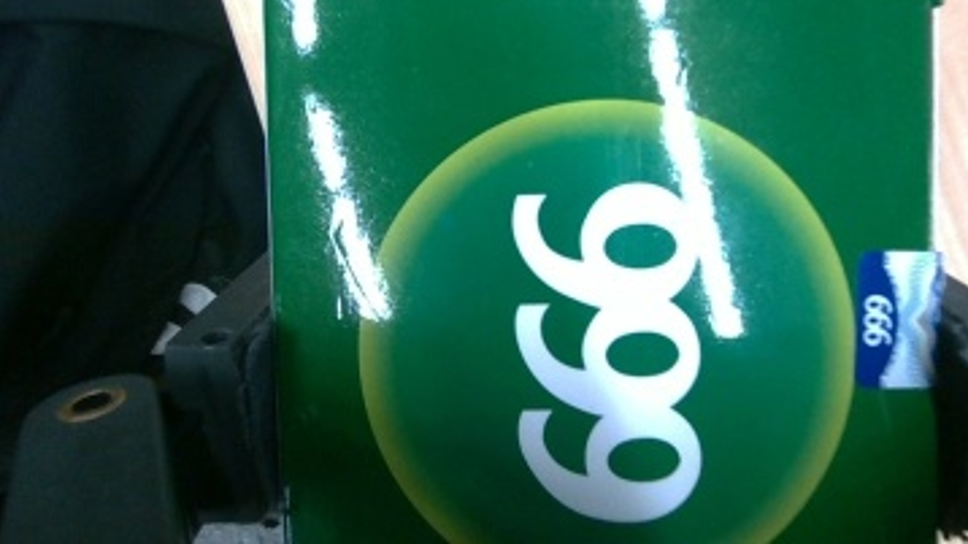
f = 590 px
The estimate for the length of the small blue label is 1.6 cm.
